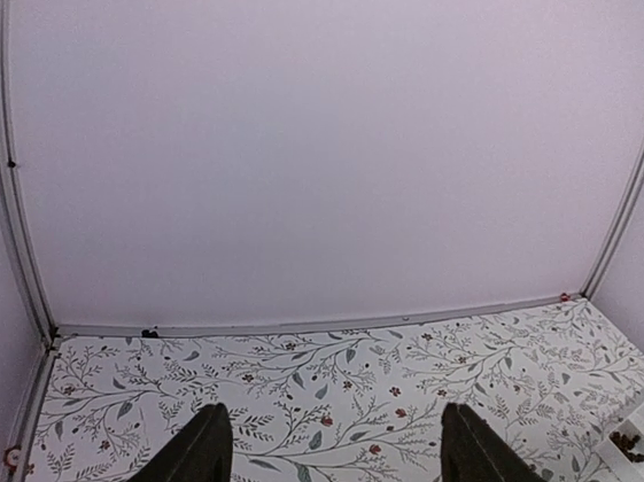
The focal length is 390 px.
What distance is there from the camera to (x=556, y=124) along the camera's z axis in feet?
1.913

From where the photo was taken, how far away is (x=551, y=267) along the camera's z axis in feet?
2.547

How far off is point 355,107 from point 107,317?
0.504 m

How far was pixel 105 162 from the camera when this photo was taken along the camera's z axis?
17.76 inches

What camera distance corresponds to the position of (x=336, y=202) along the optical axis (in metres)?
0.563

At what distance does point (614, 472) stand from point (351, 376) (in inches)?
17.52

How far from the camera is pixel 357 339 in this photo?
632 mm

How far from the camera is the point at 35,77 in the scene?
369mm

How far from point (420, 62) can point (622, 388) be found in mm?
683

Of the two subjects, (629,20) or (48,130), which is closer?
(48,130)

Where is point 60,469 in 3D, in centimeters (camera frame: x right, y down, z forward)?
(-31.2, 27.4, 34.0)

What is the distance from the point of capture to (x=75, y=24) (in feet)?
1.161

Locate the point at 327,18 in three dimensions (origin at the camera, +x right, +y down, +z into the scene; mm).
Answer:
(5, -272, 427)

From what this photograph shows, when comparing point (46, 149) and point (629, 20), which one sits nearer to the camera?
point (46, 149)

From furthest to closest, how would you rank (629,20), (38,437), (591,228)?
1. (591,228)
2. (629,20)
3. (38,437)

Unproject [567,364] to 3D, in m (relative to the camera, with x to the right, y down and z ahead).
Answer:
(0.456, 0.236, 0.608)

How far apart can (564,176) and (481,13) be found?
1.203 ft

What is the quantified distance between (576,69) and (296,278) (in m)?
0.605

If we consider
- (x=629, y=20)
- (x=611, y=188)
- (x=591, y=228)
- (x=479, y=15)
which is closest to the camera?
(x=479, y=15)

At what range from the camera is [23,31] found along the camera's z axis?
1.099ft

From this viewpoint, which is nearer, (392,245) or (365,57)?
(365,57)

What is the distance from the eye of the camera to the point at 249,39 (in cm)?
42.1

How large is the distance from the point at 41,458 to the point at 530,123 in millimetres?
863
